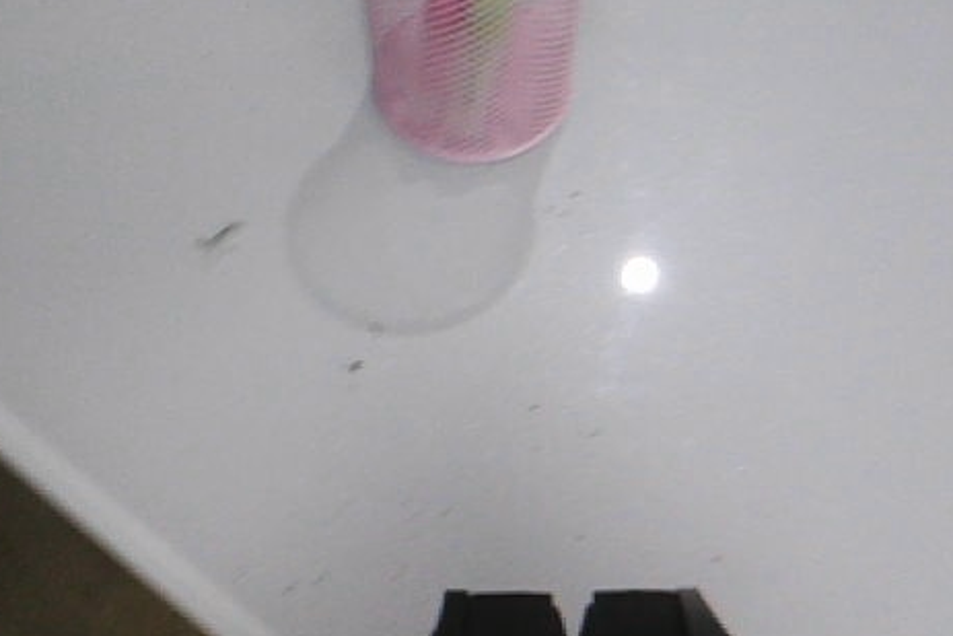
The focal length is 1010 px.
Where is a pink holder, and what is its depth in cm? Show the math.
Location: (472, 27)
Opposite edges: (371, 44), (573, 44)
Apparent size = 573 − 371 = 202 px
Real size ≈ 7.2 cm
Distance = focal length × real size ÷ apparent size = 1010 × 7.2 ÷ 202 = 36.0 cm
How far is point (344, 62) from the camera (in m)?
0.416
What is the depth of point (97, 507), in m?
0.333
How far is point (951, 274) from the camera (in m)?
0.392
